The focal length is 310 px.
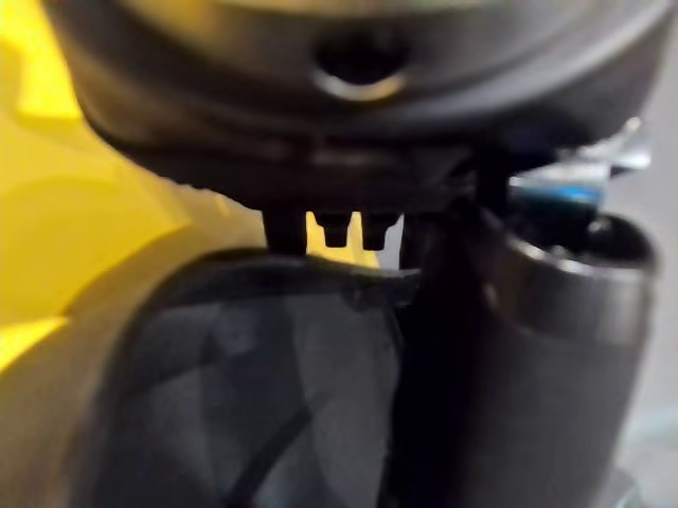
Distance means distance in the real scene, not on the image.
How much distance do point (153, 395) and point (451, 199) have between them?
0.252ft

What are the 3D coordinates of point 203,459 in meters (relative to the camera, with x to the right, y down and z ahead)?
(-0.035, 0.044, 0.074)

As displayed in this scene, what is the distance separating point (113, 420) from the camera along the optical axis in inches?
2.54

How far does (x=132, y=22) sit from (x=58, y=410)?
0.072m

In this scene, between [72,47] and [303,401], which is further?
[303,401]

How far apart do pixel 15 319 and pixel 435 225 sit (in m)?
0.096

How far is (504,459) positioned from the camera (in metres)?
0.054

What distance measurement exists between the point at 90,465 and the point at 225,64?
0.076 metres

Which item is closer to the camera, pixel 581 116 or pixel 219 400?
pixel 581 116

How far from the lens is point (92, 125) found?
0.179ft

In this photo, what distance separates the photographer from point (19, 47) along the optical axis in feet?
0.247

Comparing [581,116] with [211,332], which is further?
[211,332]

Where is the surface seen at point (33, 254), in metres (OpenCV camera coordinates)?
(-0.075, -0.004, 0.074)

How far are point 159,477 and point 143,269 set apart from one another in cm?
5.3

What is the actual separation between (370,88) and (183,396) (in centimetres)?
7.6

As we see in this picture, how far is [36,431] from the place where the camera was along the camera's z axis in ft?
0.206

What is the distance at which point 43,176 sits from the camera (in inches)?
3.04

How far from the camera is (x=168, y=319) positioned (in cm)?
7.8

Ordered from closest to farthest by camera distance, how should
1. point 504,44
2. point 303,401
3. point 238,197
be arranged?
point 504,44 < point 238,197 < point 303,401

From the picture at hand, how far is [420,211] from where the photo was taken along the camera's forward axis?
2.63 inches

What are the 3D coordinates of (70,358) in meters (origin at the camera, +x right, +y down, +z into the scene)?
(-0.063, 0.019, 0.070)

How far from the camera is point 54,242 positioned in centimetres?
7.7

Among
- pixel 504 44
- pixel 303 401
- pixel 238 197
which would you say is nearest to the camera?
pixel 504 44
